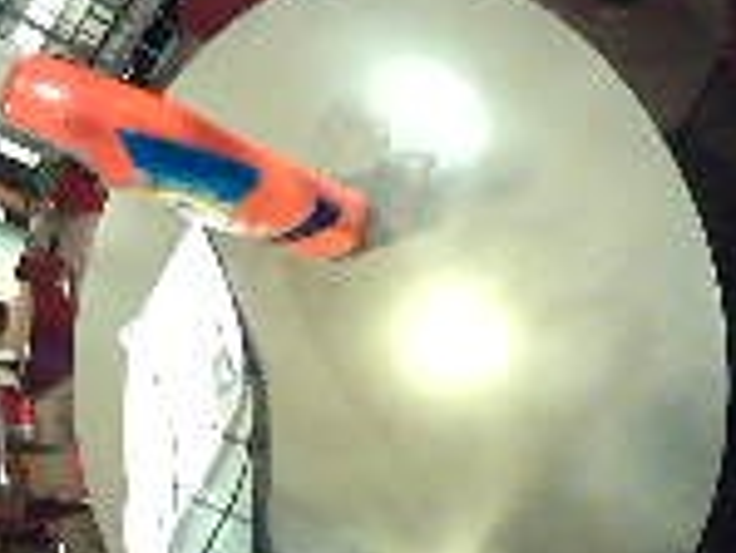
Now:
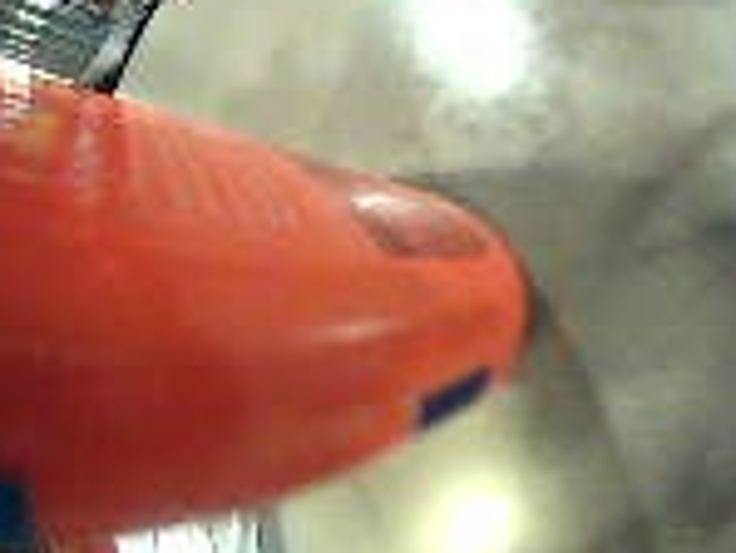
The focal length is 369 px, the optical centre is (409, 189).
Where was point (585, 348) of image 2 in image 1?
[395, 231]
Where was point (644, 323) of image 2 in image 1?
[414, 217]
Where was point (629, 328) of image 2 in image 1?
[409, 220]
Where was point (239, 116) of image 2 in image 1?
hidden
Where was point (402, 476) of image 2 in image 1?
[331, 314]
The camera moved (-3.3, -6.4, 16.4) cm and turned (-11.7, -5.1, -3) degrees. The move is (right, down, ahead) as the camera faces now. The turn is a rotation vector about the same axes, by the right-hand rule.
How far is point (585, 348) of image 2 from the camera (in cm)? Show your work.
In image 1: (395, 231)
Lens distortion: too large to triangulate
Depth ~ 8.7 cm
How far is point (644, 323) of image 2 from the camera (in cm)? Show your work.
In image 1: (414, 217)
Lens distortion: too large to triangulate
Depth ~ 8.0 cm
